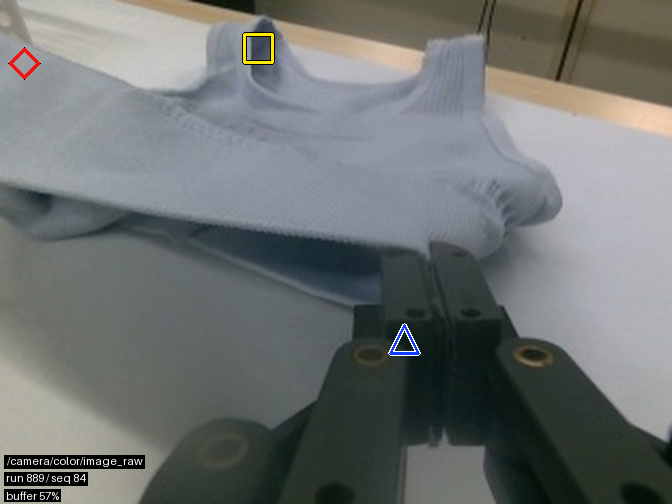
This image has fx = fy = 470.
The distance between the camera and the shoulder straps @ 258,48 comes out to thirty-five centimetres.
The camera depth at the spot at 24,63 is twenty-three centimetres.
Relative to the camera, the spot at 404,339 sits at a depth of eight centimetres.
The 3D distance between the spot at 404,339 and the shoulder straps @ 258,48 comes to thirty-three centimetres.
